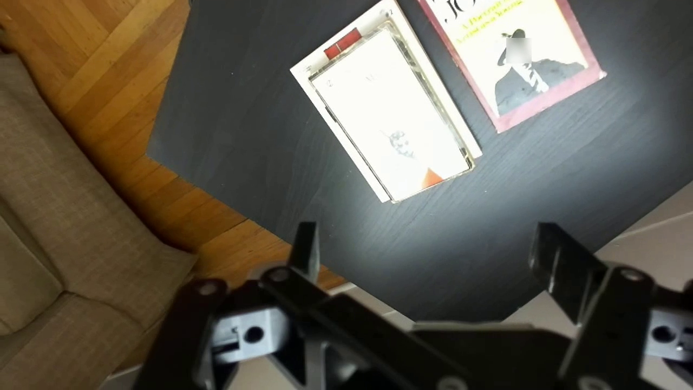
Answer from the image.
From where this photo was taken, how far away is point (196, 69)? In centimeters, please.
around 47.4 centimeters
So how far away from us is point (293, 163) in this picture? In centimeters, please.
around 50.8 centimeters
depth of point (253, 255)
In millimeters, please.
around 1302 millimeters
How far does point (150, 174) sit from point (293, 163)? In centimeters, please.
around 89.7 centimeters
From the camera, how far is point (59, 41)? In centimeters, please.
around 107.3 centimeters
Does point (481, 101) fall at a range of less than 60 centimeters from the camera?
yes
